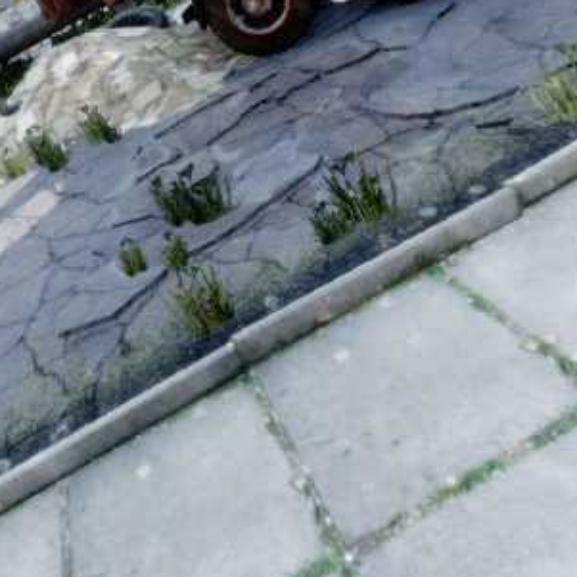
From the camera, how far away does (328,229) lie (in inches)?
138

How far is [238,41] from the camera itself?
22.0 ft

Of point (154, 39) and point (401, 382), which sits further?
point (154, 39)

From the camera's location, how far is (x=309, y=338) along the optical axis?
3040 mm

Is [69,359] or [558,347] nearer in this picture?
[558,347]

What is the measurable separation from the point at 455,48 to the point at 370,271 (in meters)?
2.63

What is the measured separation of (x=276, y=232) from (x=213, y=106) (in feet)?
9.98

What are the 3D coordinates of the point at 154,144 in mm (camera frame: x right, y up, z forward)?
(-1404, 1509, 6181)

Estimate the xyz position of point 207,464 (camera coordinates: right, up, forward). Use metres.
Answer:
(-0.35, -0.71, 2.69)

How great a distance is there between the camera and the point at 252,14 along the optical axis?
6.46m

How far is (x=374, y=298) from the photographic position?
3084 millimetres

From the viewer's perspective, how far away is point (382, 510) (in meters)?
2.29

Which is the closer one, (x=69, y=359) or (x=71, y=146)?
(x=69, y=359)

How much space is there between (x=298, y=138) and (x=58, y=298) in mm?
2213

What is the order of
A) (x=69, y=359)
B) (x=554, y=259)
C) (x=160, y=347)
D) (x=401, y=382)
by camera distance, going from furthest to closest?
(x=69, y=359) → (x=160, y=347) → (x=554, y=259) → (x=401, y=382)

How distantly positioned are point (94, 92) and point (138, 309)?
4.80m

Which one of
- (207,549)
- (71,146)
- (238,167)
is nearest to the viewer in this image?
(207,549)

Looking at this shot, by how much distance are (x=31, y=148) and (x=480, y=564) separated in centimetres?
651

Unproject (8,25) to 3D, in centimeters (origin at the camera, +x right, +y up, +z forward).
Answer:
(-882, 827, 1724)

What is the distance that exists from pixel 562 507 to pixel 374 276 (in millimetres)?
1212

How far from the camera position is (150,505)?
2.64 m

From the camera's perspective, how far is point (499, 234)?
122 inches

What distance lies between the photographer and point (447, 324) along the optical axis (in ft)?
9.16
